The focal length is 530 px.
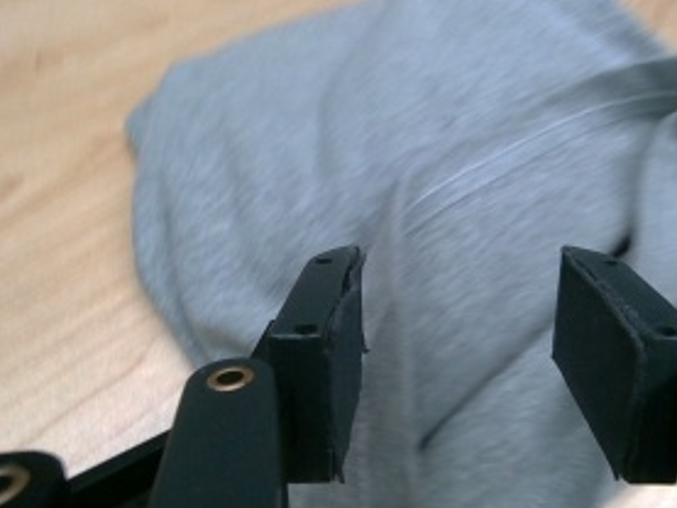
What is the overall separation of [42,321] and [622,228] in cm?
19.8

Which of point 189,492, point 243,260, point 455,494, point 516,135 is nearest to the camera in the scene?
point 189,492

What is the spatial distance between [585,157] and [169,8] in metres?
0.217

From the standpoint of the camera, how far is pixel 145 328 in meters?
0.183

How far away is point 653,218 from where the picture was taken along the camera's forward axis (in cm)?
17.0

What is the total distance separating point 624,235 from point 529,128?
56mm

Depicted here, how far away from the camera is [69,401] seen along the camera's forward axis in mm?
170

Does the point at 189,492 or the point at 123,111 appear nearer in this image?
the point at 189,492

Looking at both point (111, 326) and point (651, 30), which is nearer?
point (111, 326)

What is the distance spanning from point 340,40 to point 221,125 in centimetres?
7.7

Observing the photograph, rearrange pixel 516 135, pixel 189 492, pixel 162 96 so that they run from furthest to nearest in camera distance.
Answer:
1. pixel 162 96
2. pixel 516 135
3. pixel 189 492

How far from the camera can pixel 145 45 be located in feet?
0.866

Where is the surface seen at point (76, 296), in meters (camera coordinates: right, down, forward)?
(-0.086, 0.014, 0.190)

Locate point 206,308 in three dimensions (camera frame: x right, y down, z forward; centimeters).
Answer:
(-4.1, 1.8, 17.6)

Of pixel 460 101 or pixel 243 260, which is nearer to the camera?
pixel 243 260

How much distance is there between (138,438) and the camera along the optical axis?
0.537ft

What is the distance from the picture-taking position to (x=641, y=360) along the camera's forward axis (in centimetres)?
6.3

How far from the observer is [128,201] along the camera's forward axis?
0.697 feet

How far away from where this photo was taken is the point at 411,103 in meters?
0.209

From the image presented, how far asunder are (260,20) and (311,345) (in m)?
0.245

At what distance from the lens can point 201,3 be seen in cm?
28.3

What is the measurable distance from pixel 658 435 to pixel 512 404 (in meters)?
0.075

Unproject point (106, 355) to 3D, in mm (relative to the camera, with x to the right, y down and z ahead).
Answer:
(-73, 32, 178)
